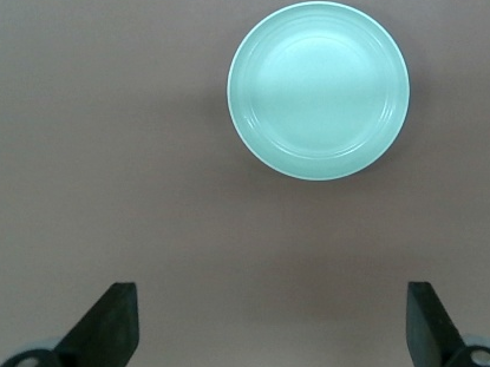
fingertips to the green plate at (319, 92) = 36 centimetres
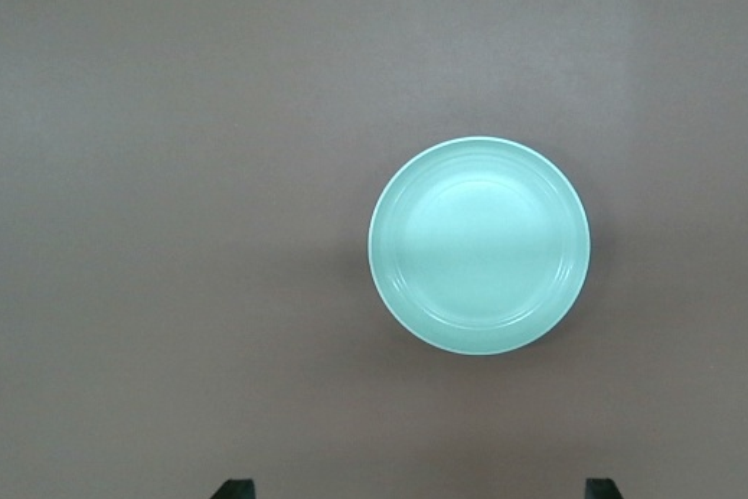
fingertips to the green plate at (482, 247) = 37 centimetres
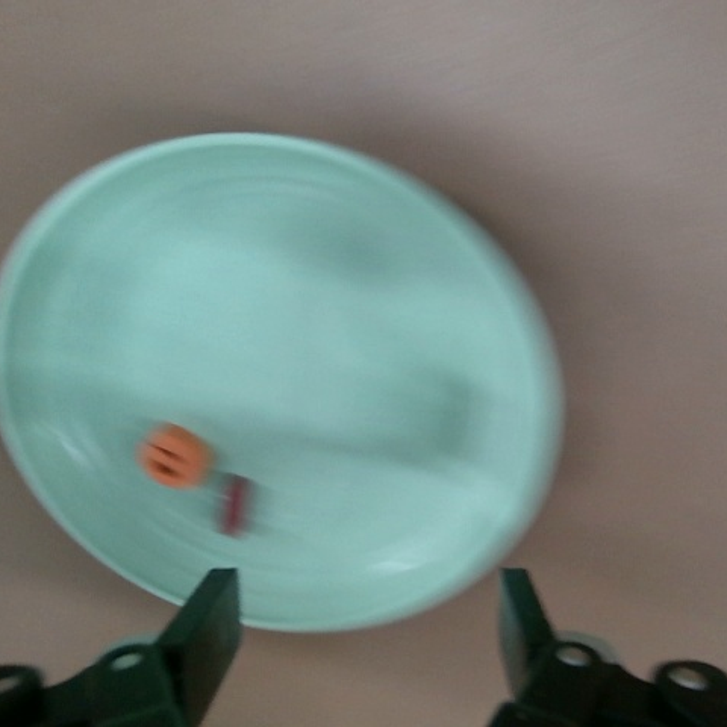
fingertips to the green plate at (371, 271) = 10 centimetres
